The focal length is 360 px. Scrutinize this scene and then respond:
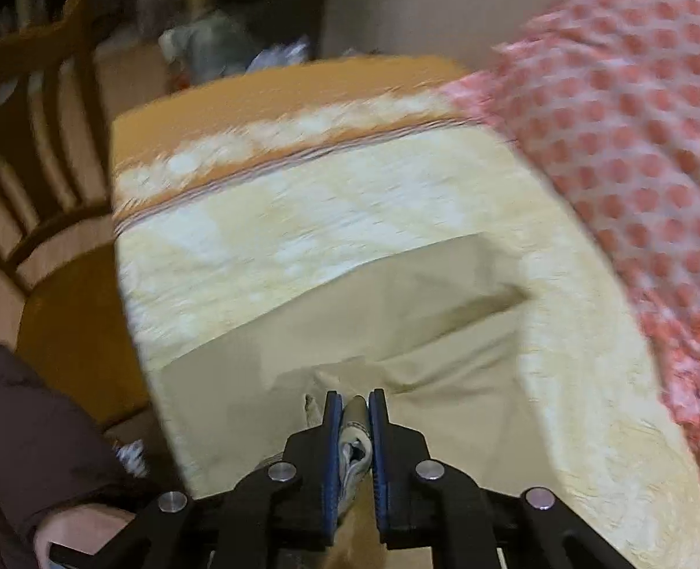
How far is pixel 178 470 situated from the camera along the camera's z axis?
176 millimetres

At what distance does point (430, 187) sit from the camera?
337 mm

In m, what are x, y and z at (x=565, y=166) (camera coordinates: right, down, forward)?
(0.253, -0.145, 0.352)

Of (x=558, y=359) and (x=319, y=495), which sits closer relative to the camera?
(x=319, y=495)

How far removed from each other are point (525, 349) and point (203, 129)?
381 mm

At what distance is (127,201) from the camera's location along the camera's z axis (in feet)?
0.910

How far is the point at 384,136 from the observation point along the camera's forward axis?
375 millimetres

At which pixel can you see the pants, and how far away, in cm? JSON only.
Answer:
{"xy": [356, 336], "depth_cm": 23.1}

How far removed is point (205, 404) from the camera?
199mm

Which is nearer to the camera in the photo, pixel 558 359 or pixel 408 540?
pixel 408 540

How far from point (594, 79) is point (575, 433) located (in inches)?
14.79

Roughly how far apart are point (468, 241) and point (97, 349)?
60.0 centimetres

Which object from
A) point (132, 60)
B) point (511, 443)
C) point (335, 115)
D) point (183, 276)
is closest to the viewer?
point (511, 443)

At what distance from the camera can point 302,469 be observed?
8.2cm

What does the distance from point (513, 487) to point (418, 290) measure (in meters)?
0.153

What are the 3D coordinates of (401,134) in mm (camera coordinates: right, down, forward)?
(58, -174, 383)

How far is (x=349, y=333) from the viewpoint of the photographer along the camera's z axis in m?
0.231

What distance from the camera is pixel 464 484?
7.2 cm
